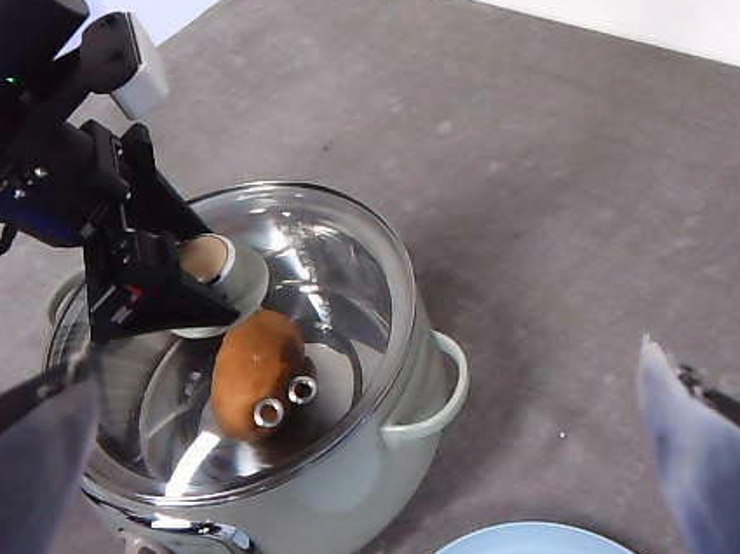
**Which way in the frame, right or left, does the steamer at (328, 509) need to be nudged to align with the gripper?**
right

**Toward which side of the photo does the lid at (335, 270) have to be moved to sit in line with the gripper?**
right

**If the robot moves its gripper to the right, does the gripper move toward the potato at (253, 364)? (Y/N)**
N

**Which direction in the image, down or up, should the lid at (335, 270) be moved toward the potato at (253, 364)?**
down

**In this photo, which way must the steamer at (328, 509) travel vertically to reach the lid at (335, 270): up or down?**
up

